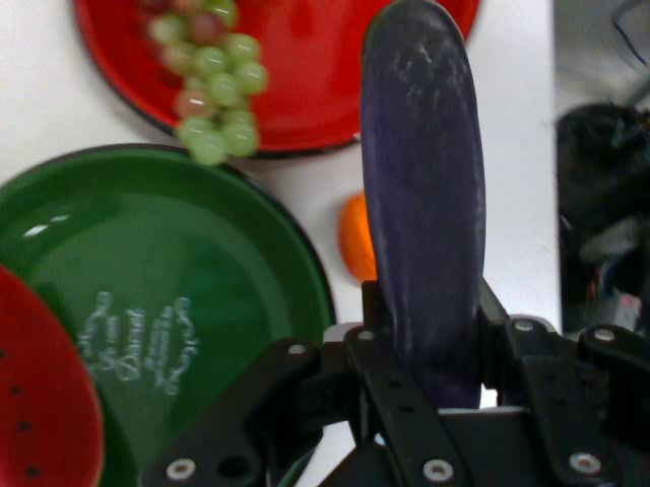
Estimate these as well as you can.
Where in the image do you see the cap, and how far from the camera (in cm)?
not in view
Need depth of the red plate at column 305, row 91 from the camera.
37.7 cm
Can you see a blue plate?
no
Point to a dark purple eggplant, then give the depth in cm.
column 425, row 193, 16.5 cm
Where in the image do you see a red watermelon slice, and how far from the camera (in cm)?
column 41, row 395, 29.5 cm
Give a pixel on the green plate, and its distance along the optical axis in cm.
column 193, row 304, 34.9 cm
